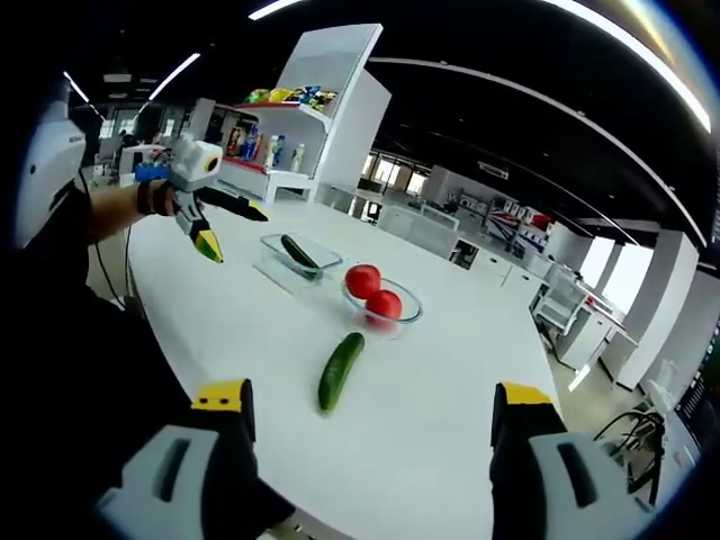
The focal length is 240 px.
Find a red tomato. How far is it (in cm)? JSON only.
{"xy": [363, 276], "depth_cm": 43.2}
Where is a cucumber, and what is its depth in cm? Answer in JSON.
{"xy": [339, 366], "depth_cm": 30.2}
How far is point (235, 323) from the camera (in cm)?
33.2
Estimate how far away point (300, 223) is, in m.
0.934
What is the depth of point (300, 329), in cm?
38.6
